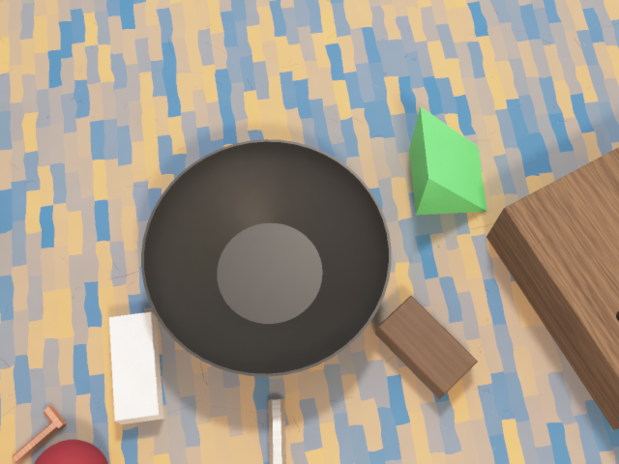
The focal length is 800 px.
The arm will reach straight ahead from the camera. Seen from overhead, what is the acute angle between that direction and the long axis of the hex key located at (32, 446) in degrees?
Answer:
47°
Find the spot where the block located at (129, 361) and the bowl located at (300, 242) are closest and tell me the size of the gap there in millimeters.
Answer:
18 millimeters
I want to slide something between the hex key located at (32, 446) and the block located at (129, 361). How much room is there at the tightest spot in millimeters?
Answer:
31 millimeters
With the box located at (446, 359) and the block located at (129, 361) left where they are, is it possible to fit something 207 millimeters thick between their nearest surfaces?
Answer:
No
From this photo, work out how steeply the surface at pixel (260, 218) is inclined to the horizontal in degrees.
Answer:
36°
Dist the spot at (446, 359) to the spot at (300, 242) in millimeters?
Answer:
115 millimeters
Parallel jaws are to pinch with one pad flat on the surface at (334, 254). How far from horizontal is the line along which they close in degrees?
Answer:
51°
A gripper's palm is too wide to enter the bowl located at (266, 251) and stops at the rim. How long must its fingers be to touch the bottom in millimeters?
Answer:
40 millimeters
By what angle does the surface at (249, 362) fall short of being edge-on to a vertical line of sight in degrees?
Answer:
39°
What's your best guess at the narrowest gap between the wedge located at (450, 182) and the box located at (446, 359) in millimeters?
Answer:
59 millimeters
